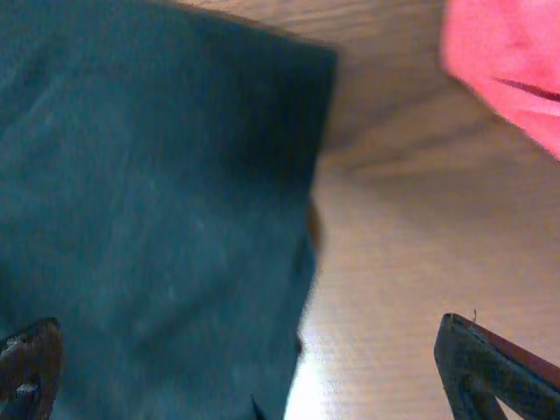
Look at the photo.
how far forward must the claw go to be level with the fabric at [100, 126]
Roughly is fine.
14 centimeters

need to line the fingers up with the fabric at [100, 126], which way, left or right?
left

